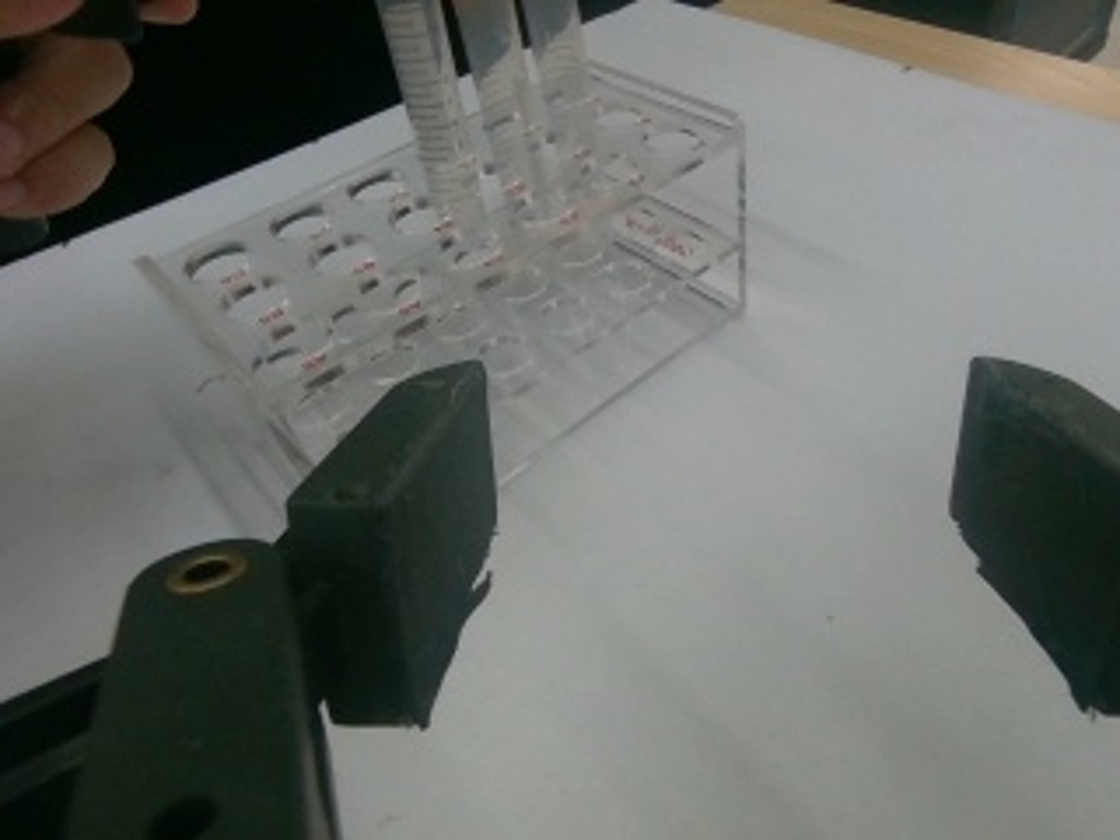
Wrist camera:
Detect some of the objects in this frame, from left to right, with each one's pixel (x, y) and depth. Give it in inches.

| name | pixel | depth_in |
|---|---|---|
| clear test tube | [418, 40] | 8.0 |
| clear test tube | [505, 92] | 9.1 |
| clear plastic test tube rack | [575, 232] | 7.9 |
| clear test tube | [579, 110] | 9.6 |

